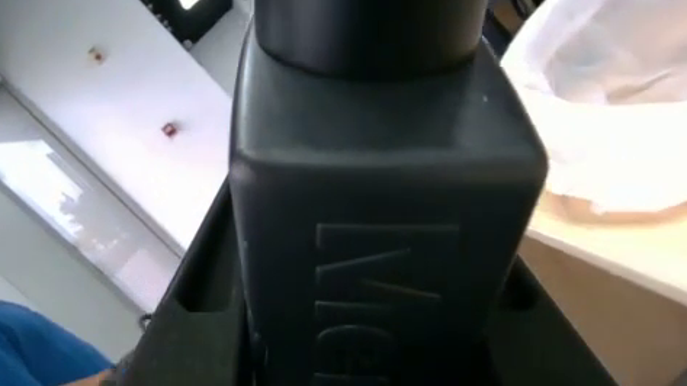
Find which of the surface at (87, 277) and the surface at (25, 100) lies farther from the camera. surface at (25, 100)
Find which of the surface at (590, 309) and the surface at (266, 81) lies farther from the camera. surface at (590, 309)
Find which of the surface at (494, 378) and the surface at (48, 186) lies farther from the camera. surface at (48, 186)
Could you estimate how far the surface at (128, 276) is from the camera (m)? Digits only. 2.90
Straight-line distance, the surface at (266, 81) to the surface at (48, 186) (m)? Digits only. 3.28
